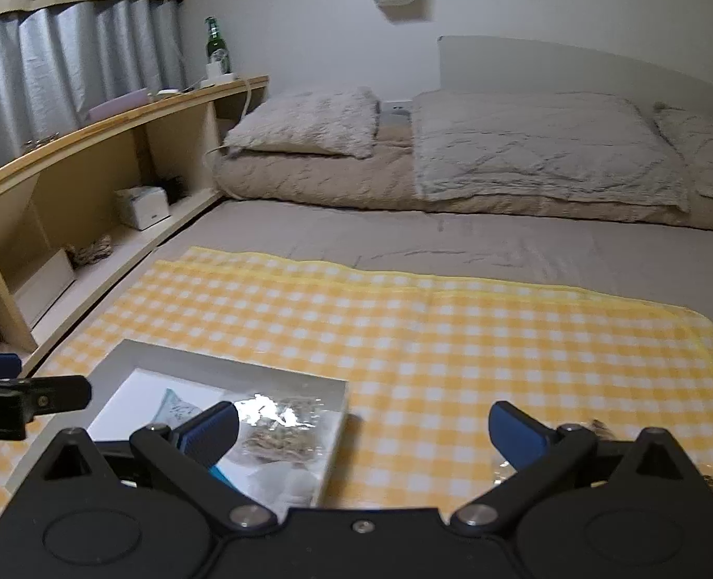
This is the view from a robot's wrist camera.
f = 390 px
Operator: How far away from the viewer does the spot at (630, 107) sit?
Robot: 0.826 meters
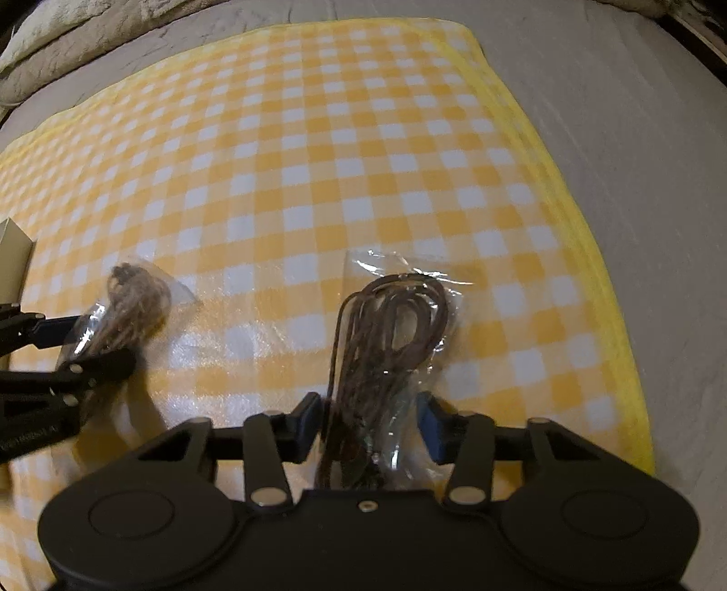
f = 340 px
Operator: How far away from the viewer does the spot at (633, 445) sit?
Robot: 0.151 meters
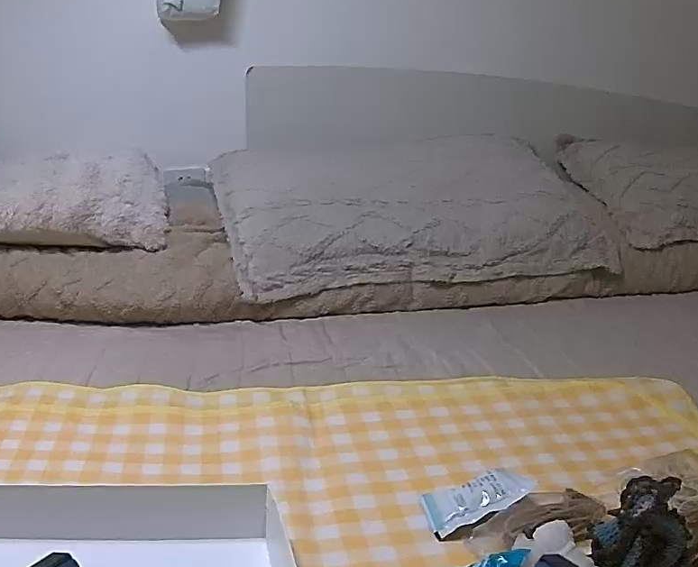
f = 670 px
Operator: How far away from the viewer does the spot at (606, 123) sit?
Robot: 1.543 meters
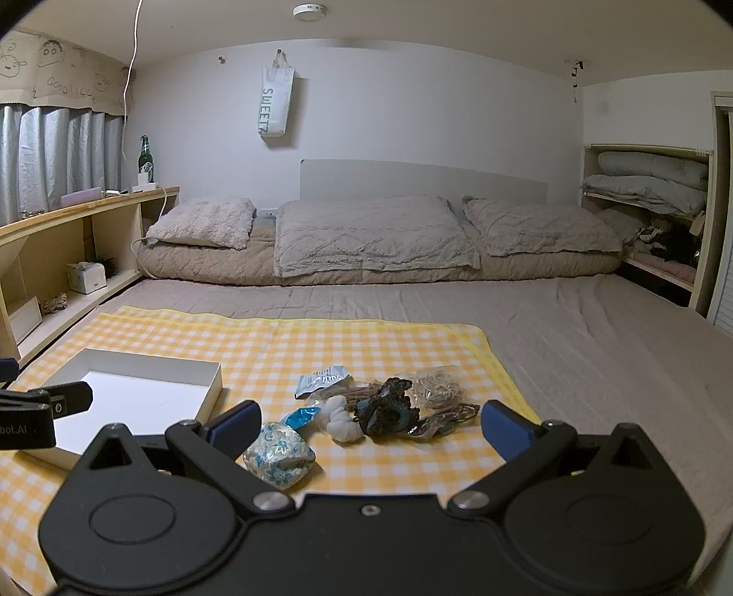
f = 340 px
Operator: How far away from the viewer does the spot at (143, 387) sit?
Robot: 0.496 meters
